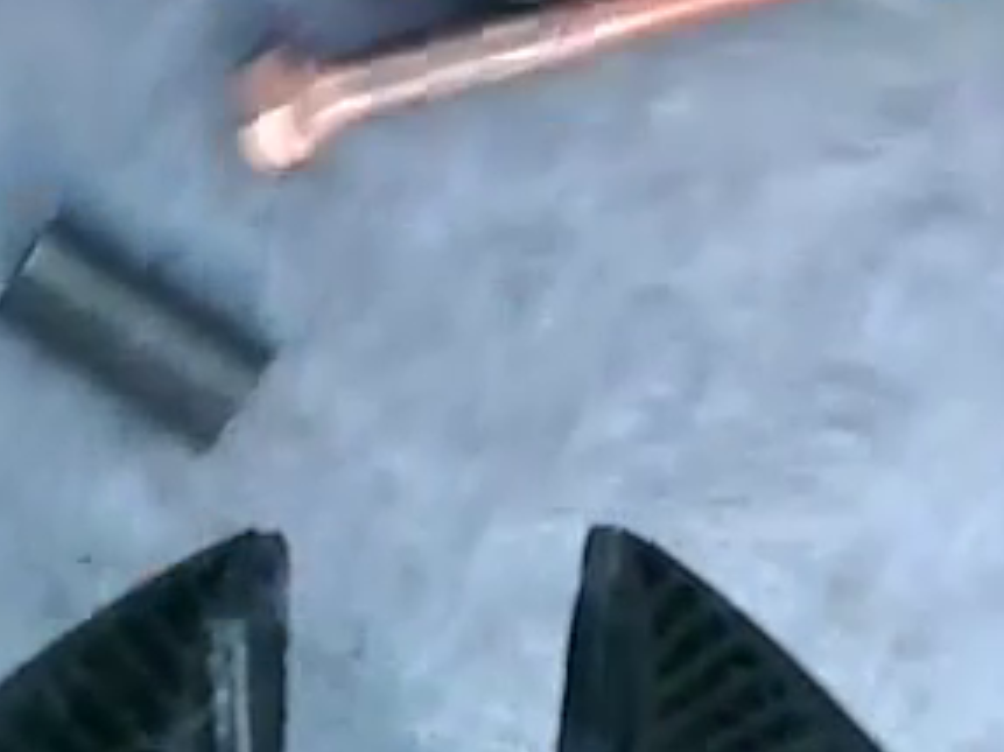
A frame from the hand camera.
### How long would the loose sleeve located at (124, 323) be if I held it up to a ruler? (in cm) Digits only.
3.4

